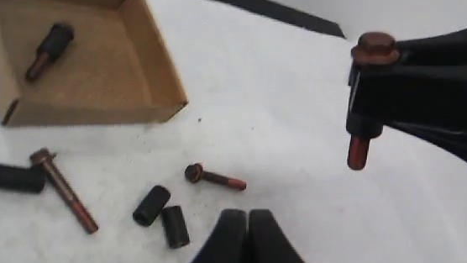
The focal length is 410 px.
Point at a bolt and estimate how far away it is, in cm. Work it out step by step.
Location: (43, 158)
Opposite edges: (36, 152), (97, 228)
Size in the image = sqrt((97 - 36)^2 + (228 - 152)^2) = 97 px
Physical size: about 7.2 cm
Depth = focal length * physical size / size in the image = 410 * 7.2 / 97 = 30.4 cm
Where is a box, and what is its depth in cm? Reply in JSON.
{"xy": [113, 76], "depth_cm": 41.2}
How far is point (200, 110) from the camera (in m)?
0.47
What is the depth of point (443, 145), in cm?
18.1
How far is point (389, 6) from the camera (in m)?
0.82
